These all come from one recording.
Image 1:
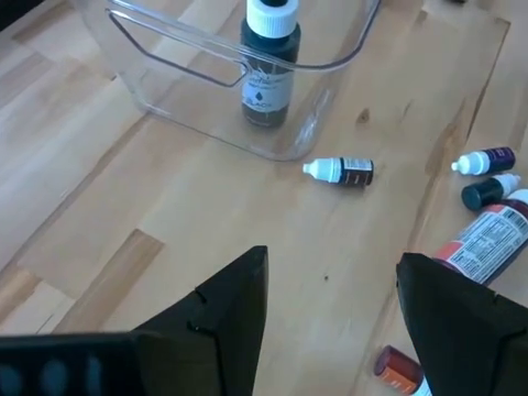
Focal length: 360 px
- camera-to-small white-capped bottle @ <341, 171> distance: 24.7 cm
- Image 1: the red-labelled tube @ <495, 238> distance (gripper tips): 15.8 cm
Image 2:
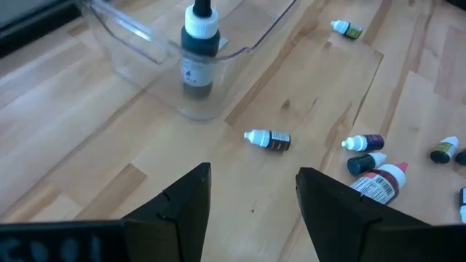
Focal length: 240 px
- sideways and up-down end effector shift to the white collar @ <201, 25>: left 3.8 cm, up 7.3 cm
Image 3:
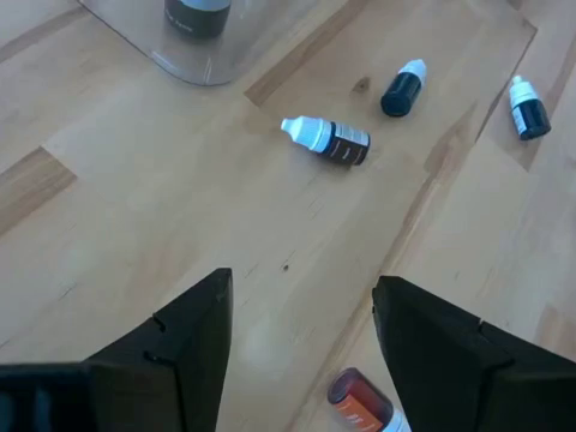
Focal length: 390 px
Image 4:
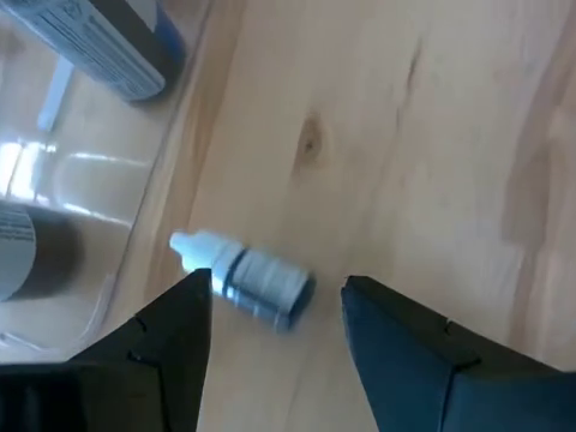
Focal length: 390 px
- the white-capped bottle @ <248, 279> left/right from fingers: left 0.9 cm
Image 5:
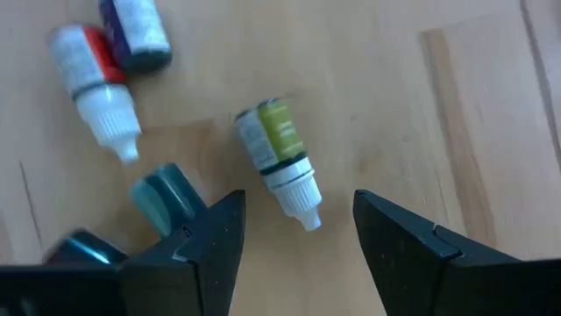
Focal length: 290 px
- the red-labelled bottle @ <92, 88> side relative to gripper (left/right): left
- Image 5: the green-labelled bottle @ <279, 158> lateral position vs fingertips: left 1.1 cm
